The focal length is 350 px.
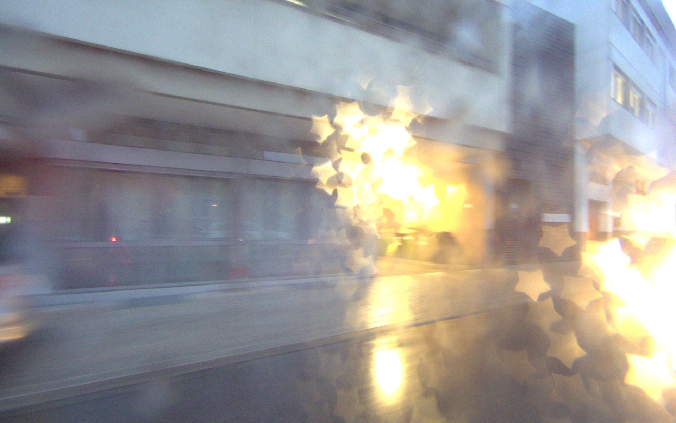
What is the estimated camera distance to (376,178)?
8.68 metres

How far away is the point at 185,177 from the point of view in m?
6.86

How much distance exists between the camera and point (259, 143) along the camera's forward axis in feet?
25.5

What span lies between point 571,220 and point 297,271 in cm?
1072

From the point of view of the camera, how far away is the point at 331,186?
843 cm

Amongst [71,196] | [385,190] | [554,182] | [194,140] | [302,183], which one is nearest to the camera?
[71,196]

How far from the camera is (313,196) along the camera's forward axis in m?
8.32

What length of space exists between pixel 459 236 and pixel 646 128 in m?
11.6

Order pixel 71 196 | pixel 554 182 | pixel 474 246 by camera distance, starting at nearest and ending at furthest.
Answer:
pixel 71 196, pixel 474 246, pixel 554 182

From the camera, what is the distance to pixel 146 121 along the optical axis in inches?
254

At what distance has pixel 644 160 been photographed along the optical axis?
17582 millimetres

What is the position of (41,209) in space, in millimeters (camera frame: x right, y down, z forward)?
(-4858, -68, 5636)

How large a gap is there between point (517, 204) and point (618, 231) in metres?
9.82

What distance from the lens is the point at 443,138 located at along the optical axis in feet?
25.6

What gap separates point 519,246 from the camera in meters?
11.6

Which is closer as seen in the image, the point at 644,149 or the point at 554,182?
the point at 554,182

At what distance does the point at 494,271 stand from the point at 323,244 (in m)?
4.95

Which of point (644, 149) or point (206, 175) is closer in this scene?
point (206, 175)

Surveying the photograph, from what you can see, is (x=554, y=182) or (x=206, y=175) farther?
(x=554, y=182)

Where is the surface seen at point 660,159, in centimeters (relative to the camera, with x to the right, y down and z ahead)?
(1614, -263, 1751)

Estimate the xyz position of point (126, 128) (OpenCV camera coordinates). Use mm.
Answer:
(-3902, -1500, 6320)

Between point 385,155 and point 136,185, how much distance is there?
6.34 meters

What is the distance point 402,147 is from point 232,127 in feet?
13.7
